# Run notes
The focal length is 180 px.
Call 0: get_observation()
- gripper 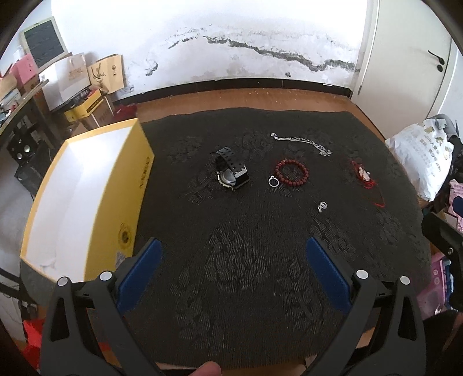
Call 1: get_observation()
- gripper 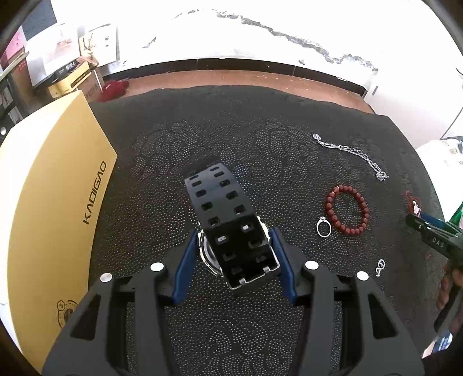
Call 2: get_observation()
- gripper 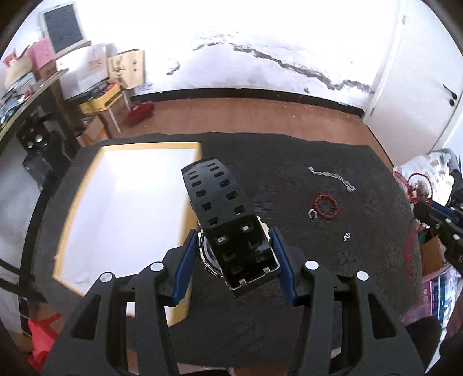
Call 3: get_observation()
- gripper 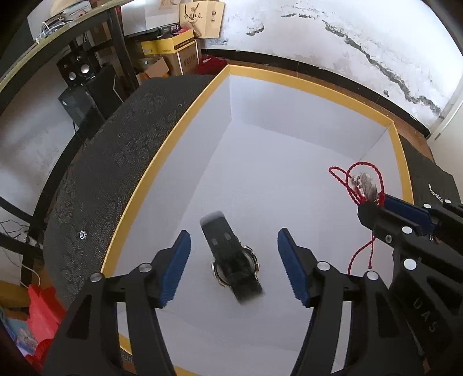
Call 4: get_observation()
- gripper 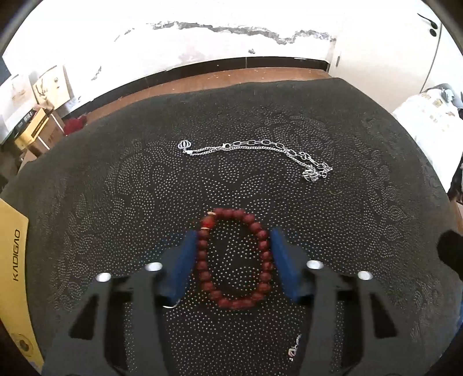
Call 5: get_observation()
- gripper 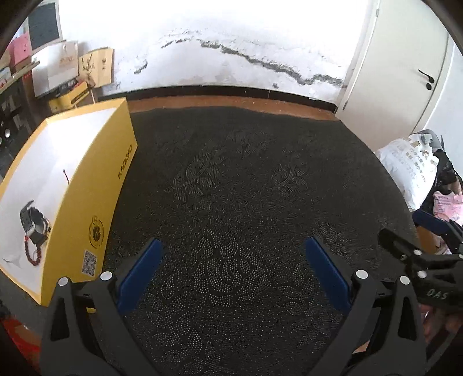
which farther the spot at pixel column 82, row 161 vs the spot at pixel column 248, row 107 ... The spot at pixel column 248, row 107.
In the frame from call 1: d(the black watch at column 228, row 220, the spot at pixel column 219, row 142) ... 5.8 inches.
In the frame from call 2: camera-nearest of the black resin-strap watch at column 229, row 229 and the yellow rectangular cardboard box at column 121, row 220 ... The black resin-strap watch.
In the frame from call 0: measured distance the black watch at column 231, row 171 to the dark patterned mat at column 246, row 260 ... 5.4 inches.
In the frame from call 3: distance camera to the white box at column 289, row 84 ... 7.4 inches.
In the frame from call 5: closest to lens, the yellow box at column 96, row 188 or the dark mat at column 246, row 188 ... The yellow box.
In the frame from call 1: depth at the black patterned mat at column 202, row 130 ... 8.8 inches.
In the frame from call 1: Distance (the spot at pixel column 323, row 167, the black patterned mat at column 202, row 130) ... 6.5 inches.
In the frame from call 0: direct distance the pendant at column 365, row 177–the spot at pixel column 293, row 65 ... 56.8 inches.
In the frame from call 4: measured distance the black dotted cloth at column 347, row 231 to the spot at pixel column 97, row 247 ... 8.5 inches.
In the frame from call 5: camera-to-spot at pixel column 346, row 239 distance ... 9.5 inches.
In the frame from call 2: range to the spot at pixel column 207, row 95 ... 57.5 inches.
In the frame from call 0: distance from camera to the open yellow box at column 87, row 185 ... 12.9 inches.
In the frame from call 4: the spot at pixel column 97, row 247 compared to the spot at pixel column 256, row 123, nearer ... The spot at pixel column 97, row 247.
